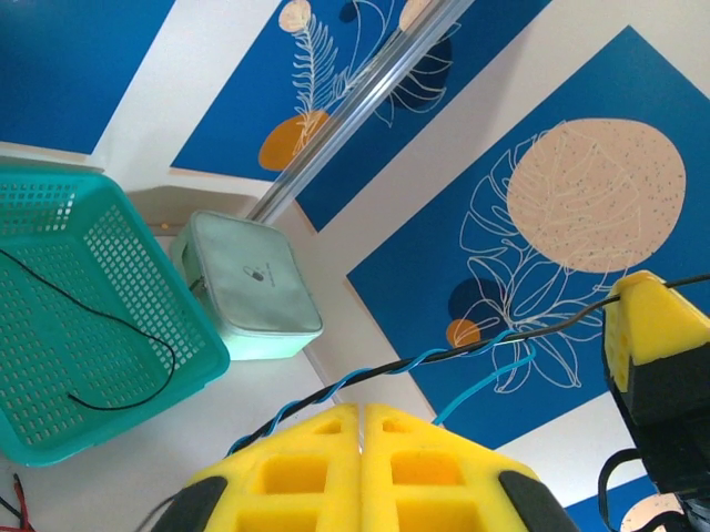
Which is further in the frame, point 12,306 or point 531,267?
point 531,267

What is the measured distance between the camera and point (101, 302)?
2.023ft

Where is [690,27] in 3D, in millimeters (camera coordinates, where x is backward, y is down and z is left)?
(-587, -323, -454)

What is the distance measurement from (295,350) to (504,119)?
53.6 centimetres

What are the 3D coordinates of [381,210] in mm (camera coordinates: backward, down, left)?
(-842, -107, -49)

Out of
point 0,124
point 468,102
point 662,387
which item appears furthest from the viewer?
point 468,102

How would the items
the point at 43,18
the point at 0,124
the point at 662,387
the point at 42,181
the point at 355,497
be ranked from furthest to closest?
1. the point at 42,181
2. the point at 0,124
3. the point at 43,18
4. the point at 662,387
5. the point at 355,497

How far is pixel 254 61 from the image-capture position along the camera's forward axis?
0.629 m

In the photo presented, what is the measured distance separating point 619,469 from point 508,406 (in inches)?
6.96

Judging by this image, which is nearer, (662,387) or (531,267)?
(662,387)

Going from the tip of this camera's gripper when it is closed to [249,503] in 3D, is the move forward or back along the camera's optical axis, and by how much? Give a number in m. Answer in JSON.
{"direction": "back", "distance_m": 0.034}

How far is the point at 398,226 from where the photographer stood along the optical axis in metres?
0.825

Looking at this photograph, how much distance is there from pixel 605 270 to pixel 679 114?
23.6 cm

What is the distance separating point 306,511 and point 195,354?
58.0 centimetres

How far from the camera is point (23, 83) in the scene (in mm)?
479

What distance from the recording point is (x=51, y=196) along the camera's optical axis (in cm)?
58.6

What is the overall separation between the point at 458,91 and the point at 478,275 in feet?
1.051

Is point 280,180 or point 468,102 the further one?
point 280,180

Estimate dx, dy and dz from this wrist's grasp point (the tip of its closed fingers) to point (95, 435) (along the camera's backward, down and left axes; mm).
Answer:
(-320, 128, 251)

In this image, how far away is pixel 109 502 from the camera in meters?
0.477

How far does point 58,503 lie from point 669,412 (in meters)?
0.547

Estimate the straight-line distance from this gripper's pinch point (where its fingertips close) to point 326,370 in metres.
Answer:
0.844

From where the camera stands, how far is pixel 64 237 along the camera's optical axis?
633 millimetres

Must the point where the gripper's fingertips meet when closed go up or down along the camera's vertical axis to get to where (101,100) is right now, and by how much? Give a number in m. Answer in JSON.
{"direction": "up", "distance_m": 0.244}

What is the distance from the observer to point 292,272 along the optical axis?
83.4 cm

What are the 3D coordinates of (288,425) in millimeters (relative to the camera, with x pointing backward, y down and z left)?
(-714, 262, 109)

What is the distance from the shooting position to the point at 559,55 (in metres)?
0.669
